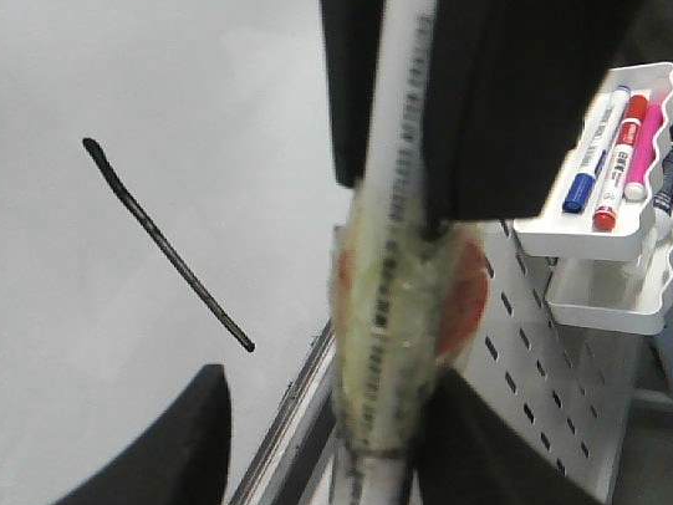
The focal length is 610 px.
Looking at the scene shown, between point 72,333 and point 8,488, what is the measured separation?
46mm

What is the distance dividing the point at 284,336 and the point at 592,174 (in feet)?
1.051

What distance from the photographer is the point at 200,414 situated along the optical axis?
0.091 metres

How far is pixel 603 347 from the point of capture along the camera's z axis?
2.061 feet

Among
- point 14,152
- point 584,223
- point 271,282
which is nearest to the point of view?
point 14,152

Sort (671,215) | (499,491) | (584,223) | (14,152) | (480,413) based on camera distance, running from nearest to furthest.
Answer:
(499,491) → (480,413) → (14,152) → (584,223) → (671,215)

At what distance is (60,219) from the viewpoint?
0.189 metres

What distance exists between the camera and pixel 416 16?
3.21 inches

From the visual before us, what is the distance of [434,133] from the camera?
0.083 meters

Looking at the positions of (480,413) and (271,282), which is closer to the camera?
(480,413)

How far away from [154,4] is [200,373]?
6.25 inches

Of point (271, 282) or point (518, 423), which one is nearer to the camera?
point (271, 282)

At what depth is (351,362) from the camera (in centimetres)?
10.1

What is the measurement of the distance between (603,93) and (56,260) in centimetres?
50.6

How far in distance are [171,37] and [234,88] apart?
0.106 feet

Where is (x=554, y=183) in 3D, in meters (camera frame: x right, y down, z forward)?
(0.032, -0.010, 0.090)

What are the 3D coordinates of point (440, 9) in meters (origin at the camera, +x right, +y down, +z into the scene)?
(0.013, -0.031, 0.078)

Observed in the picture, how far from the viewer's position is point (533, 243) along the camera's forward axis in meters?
0.458

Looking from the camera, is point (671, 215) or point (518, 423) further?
point (671, 215)

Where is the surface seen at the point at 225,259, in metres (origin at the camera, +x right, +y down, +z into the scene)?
(-0.043, 0.003, 0.240)

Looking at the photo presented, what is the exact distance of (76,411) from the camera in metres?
0.194

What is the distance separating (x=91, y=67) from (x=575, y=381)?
506mm

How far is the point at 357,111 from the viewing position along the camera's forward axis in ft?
0.312
